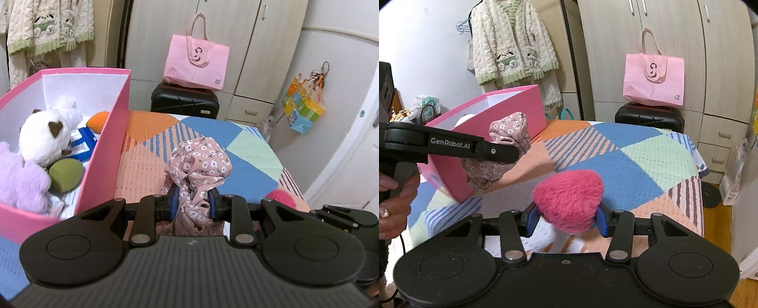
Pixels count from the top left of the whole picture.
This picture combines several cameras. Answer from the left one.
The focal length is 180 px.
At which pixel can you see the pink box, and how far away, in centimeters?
[104,156], 14.4 centimeters

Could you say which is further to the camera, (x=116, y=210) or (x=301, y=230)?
(x=116, y=210)

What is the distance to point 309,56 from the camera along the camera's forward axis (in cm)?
79.2

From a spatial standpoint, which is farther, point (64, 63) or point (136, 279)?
point (64, 63)

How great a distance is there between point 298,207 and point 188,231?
0.242m

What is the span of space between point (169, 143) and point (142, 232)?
0.255 metres

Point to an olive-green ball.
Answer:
[65, 174]

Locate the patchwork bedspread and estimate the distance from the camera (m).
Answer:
(147,164), 0.265 m

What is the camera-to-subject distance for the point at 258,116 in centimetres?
121.4

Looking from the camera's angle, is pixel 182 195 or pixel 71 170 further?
pixel 71 170

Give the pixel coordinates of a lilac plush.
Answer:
(21,180)

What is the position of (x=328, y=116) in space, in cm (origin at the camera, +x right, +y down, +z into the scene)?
(66.7, -14.6, 65.8)

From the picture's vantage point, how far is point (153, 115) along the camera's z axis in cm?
38.4

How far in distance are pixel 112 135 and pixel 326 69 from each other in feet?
3.326

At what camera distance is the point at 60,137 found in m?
0.165

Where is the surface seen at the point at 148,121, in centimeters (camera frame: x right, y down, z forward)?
(-8.9, -5.2, 36.0)

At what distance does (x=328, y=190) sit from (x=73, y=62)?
5.491ft

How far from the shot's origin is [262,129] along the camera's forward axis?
46.49 inches

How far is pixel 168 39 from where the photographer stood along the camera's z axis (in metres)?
0.829

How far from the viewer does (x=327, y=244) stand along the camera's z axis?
0.144ft

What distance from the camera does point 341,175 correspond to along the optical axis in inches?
26.39

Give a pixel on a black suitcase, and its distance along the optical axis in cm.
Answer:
(184,102), 84.9 cm

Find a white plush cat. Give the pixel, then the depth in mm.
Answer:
[45, 137], 148 mm
